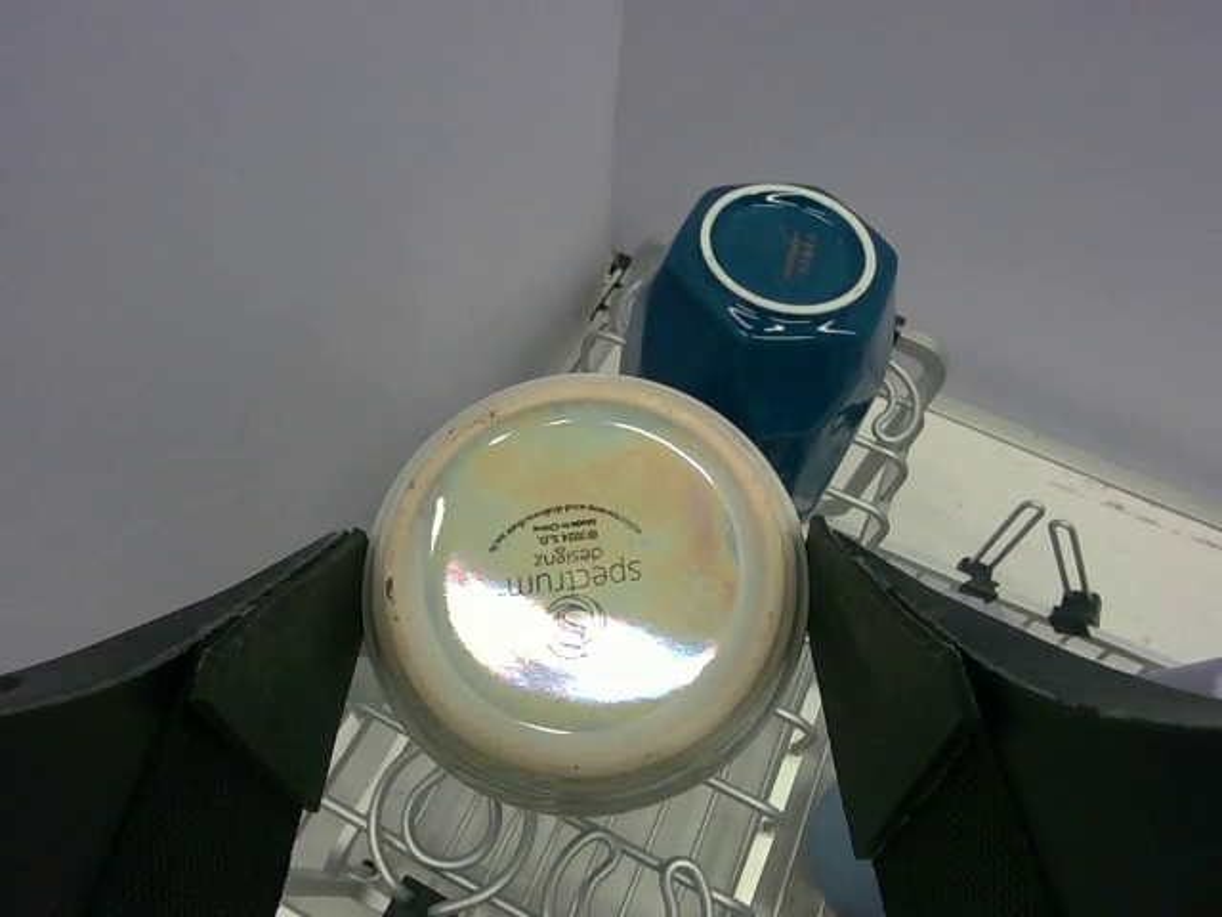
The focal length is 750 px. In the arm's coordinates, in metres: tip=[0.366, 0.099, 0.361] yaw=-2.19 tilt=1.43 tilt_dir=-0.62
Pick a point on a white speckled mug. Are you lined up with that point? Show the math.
White speckled mug: at (583, 593)
Spot straight below the gripper: (581, 587)
Offset right in the picture ≈ 0.001 m
Offset up in the picture ≈ -0.007 m
Picture right, in the arm's axes = (cos(yaw), sin(yaw)) = (cos(-2.19), sin(-2.19)) = (-0.580, -0.814)
Picture up, in the arm's axes = (-sin(yaw), cos(yaw)) = (0.814, -0.580)
Move = offset right × picture right + offset up × picture up = 0.001 × (-0.580, -0.814) + (-0.007) × (0.814, -0.580) = (-0.006, 0.003) m
New position = tip + move = (0.366, 0.099) + (-0.006, 0.003) = (0.360, 0.102) m
Distance to move = √((-0.006)² + 0.003²) = 0.007 m
Lined up (within 0.02 m)? 0.007 < 0.02, so yes
